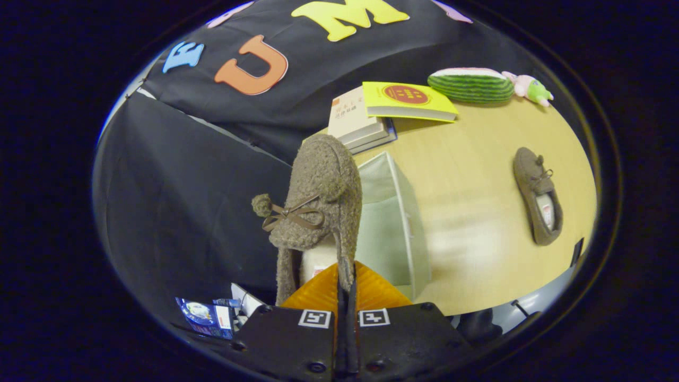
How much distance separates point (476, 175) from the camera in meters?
0.320

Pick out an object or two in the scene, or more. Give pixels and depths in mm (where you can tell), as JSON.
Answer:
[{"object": "wooden table", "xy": [478, 211], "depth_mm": 292}, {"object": "fuzzy brown shoe", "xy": [318, 196]}, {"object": "yellow book", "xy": [406, 100], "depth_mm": 388}, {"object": "pale storage box", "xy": [395, 222], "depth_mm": 396}, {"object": "watermelon-shaped plush", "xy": [470, 84]}]

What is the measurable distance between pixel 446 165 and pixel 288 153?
2.975 ft

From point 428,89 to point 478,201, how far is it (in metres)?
0.443

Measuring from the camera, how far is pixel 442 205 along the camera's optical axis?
0.353m

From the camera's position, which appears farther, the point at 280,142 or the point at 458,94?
the point at 280,142

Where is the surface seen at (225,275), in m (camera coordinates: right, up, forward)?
(-0.680, -0.502, 0.717)

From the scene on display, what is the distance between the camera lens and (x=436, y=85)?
37.8 centimetres

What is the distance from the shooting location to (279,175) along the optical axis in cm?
104.6

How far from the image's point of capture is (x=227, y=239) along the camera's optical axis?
30.08 inches

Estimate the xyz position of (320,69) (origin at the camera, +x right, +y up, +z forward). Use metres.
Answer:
(-0.099, 0.580, 0.500)

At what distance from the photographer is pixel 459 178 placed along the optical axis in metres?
0.346

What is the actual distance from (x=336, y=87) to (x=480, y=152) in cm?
60.8

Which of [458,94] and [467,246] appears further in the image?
[458,94]

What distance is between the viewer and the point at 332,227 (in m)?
0.128

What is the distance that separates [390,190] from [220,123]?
0.985 meters

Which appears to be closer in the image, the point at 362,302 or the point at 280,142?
the point at 362,302

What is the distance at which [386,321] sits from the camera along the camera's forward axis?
0.184 feet
